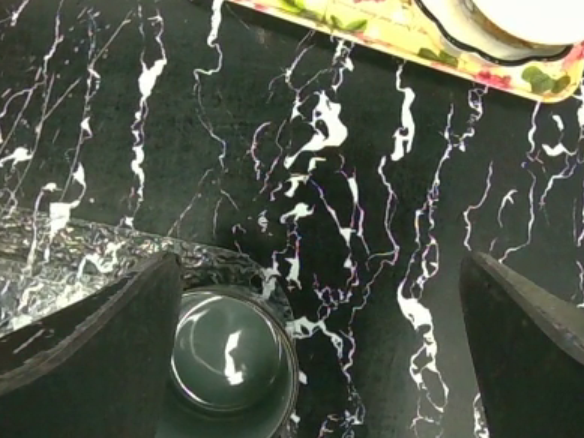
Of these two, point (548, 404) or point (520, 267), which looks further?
point (520, 267)

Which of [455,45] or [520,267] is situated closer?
[455,45]

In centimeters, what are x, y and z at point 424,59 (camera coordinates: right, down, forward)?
(9.0, -10.9, 39.3)

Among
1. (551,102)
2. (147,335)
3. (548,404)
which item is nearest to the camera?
(548,404)

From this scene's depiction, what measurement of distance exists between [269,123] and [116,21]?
0.13 m

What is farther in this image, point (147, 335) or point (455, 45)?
point (455, 45)

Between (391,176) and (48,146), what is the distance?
9.10 inches

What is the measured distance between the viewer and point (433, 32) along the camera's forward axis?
39.4 cm

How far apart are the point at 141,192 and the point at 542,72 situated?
29.0 centimetres

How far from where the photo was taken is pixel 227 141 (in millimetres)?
402

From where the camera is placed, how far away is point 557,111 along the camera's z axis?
0.41 m

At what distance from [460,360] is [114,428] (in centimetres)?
32.9

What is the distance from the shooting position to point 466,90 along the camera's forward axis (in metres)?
0.41

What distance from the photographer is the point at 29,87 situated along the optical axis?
0.40m

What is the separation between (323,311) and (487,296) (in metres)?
0.28

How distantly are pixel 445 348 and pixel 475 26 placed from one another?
212mm

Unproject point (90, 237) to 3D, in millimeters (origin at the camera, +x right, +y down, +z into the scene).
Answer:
(-132, 12, 397)

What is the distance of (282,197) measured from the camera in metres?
0.40

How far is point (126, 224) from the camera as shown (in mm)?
398

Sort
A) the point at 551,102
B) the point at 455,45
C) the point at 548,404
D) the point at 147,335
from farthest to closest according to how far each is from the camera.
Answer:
1. the point at 551,102
2. the point at 455,45
3. the point at 147,335
4. the point at 548,404

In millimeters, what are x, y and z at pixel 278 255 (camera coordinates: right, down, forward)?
(-9, 24, 398)

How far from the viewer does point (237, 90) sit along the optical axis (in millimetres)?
404

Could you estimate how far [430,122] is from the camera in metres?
0.40
